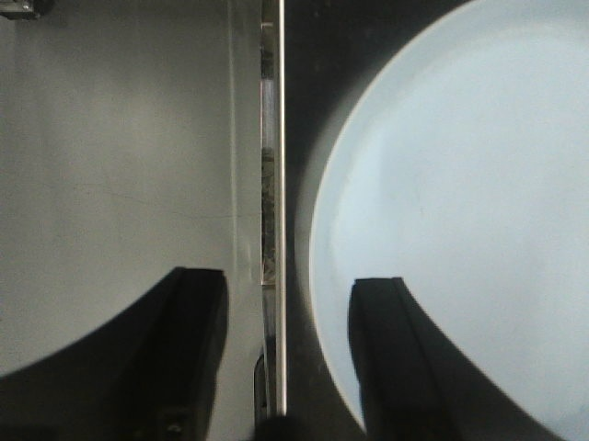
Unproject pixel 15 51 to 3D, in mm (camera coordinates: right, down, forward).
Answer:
(-517, -284, 877)

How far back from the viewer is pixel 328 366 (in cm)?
16.8

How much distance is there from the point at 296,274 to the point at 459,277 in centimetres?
6.3

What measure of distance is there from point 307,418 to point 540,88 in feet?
0.505

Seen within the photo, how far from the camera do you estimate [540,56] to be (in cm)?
17.3

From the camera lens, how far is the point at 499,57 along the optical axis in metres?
0.172

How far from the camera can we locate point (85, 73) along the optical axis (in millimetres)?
884

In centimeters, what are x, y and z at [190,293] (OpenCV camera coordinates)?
(-2.1, 2.1, 10.0)

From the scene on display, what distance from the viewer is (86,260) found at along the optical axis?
0.927 meters

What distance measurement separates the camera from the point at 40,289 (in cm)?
92.9

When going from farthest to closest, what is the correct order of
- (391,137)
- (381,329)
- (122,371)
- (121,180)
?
(121,180), (391,137), (381,329), (122,371)

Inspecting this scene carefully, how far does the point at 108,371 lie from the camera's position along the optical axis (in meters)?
0.071

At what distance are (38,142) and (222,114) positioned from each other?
0.365 metres

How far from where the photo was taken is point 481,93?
17.2 cm

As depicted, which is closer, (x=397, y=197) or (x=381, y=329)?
(x=381, y=329)

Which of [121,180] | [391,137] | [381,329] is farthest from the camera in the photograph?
[121,180]

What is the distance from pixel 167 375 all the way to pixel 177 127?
862 mm

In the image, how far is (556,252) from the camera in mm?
179

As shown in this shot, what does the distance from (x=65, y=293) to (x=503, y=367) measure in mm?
931

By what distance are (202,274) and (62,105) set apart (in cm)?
90.7

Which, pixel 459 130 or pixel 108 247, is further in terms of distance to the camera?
pixel 108 247

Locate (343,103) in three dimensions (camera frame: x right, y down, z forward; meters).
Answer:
(0.021, -0.035, 0.164)
